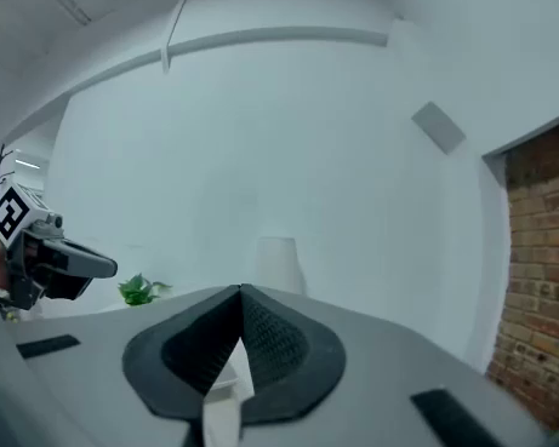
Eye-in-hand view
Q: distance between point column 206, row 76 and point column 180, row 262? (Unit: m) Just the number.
0.900
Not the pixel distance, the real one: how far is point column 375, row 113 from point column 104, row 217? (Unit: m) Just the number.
1.386
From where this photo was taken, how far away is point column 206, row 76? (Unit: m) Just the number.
0.685
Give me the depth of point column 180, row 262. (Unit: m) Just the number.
0.672
